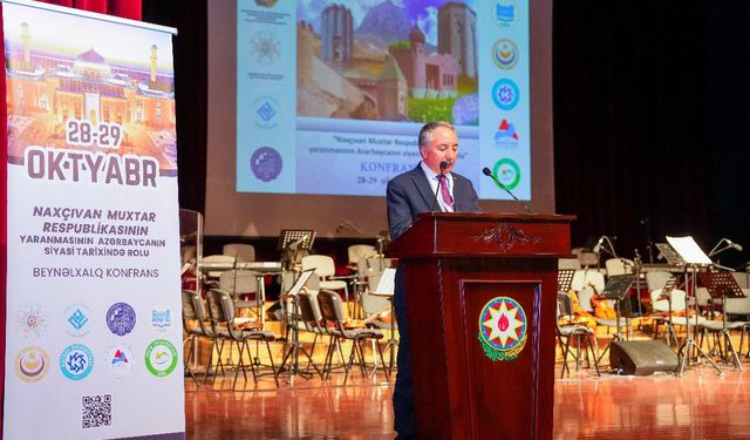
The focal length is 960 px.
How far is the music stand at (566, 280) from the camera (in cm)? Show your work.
Opposite edges: (566, 269), (566, 292)
Real span across the view ≈ 23.5 cm
Span in the image = 292 − 269 = 23 px
Depth = focal length × real span / span in the image = 960 × 23.5 / 23 = 980.9 cm
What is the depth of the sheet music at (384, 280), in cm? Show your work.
Opposite edges: (386, 268), (386, 296)
Real span across the view ≈ 25.7 cm
Span in the image = 296 − 268 = 28 px
Depth = focal length × real span / span in the image = 960 × 25.7 / 28 = 881.1 cm
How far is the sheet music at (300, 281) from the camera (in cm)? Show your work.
Opposite edges: (311, 268), (290, 296)
Real span across the view ≈ 32.4 cm
Span in the image = √((311 − 290)² + (296 − 268)²) = 35 px
Depth = focal length × real span / span in the image = 960 × 32.4 / 35 = 888.7 cm
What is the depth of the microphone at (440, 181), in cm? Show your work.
Opposite edges: (442, 161), (437, 197)
Real span across the view ≈ 15.5 cm
Span in the image = √((442 − 437)² + (197 − 161)²) = 36 px
Depth = focal length × real span / span in the image = 960 × 15.5 / 36 = 413.3 cm
